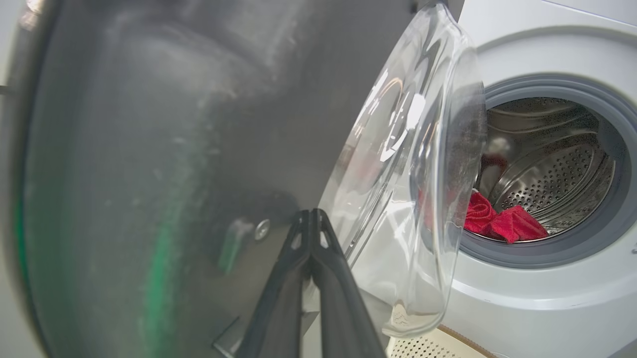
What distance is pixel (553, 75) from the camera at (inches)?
11.7

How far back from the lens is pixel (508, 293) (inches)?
17.1

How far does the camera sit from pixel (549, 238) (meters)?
0.411

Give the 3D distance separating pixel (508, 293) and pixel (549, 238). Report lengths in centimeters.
12.3

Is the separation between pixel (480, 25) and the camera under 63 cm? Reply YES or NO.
YES

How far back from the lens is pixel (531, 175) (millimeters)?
591

